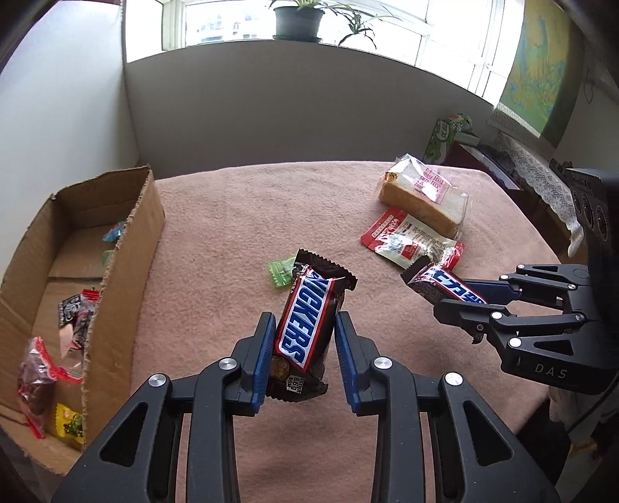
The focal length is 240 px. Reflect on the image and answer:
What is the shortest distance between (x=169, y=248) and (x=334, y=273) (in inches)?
6.62

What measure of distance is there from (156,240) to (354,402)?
0.221 metres

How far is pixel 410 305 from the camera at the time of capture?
19.2 centimetres

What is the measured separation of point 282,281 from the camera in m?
0.192

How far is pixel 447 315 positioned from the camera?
138mm

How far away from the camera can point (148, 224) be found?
6.96 inches

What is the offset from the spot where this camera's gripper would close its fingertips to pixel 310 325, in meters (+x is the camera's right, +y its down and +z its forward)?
(0.003, -0.003, -0.025)

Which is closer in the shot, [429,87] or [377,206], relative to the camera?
[377,206]

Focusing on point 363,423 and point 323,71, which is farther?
point 323,71

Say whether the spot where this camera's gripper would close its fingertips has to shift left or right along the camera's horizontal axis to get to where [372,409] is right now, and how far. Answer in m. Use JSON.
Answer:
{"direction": "right", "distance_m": 0.022}

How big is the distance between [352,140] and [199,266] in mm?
773

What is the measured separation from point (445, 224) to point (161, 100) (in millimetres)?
738

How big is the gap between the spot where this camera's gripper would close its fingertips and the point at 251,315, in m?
0.059

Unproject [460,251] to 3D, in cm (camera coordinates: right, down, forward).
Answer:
(16.8, -0.6, 21.8)

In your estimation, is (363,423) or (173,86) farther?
(173,86)

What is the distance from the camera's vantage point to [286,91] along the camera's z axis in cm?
58.5

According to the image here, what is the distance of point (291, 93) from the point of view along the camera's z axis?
1.947 feet

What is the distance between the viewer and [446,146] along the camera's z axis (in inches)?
30.80

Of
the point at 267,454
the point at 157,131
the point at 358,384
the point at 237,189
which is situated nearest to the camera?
the point at 358,384

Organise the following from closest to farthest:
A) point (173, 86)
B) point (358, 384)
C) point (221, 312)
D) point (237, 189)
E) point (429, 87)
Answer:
point (358, 384) < point (221, 312) < point (237, 189) < point (173, 86) < point (429, 87)

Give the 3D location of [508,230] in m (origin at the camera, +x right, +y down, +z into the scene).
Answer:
(0.350, -0.045, 0.297)

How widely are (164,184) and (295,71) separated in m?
0.547

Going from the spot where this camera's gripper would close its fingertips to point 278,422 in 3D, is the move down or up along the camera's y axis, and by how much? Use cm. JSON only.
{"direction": "down", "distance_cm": 7.0}

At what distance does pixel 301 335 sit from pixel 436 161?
1.046 m

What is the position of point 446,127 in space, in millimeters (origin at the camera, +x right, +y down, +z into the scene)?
(579, -530, 745)

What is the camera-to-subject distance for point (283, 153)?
74.8 cm

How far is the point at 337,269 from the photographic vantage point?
0.420 feet
